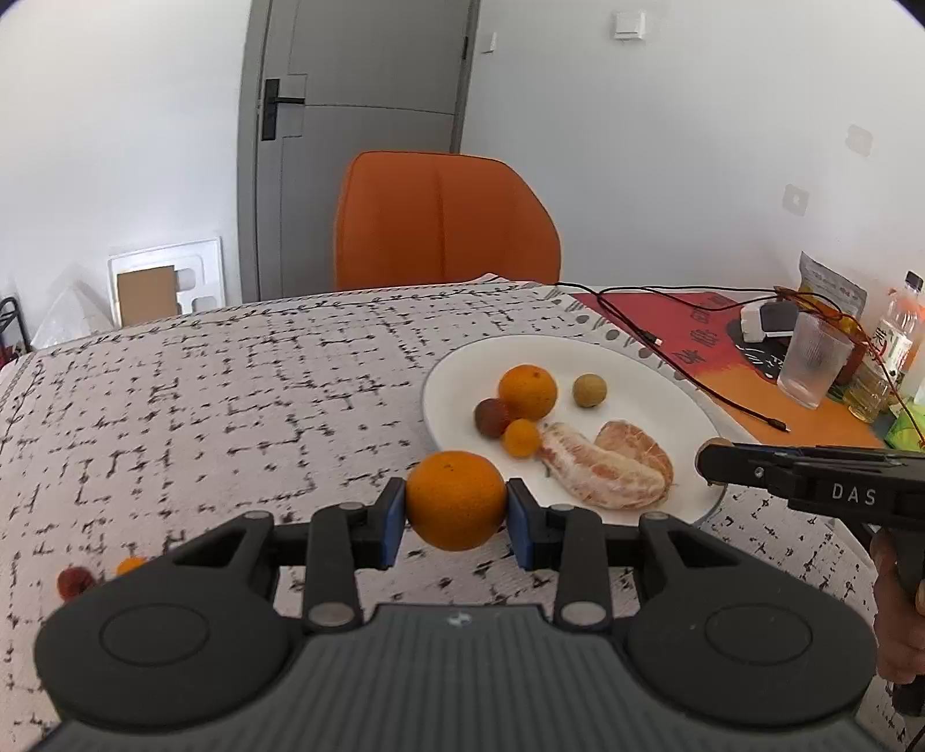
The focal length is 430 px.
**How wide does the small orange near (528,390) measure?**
1.4 in

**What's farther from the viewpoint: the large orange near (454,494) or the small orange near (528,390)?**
The small orange

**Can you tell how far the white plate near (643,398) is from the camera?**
12.4 in

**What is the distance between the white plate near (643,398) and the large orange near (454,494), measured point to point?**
9.4 in

